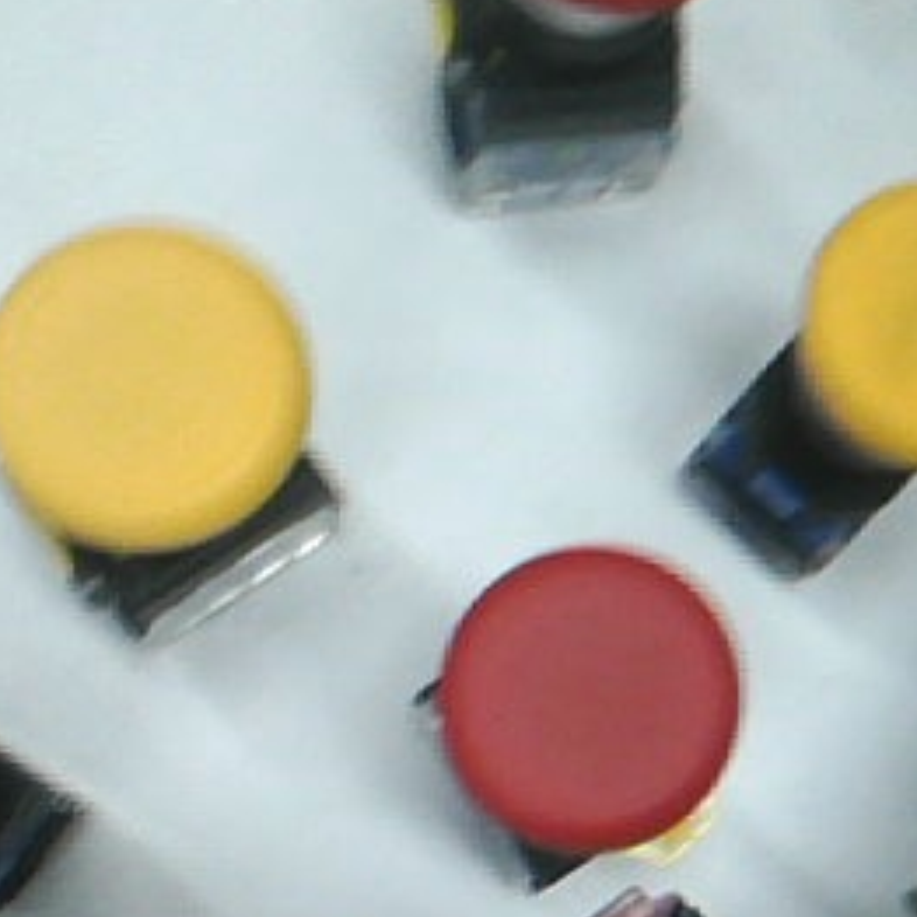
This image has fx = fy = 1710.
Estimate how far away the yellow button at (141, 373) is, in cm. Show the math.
Physical size ~ 3.8 cm
Endpoints: (86, 234), (207, 536)
Size in the image = sqrt((207 - 86)**2 + (536 - 234)**2) = 325 px
Distance = focal length * physical size / size in the image = 1710 * 3.8 / 325 = 20.0 cm
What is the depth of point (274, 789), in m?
0.28
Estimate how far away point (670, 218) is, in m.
0.30
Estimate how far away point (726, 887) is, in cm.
28.9
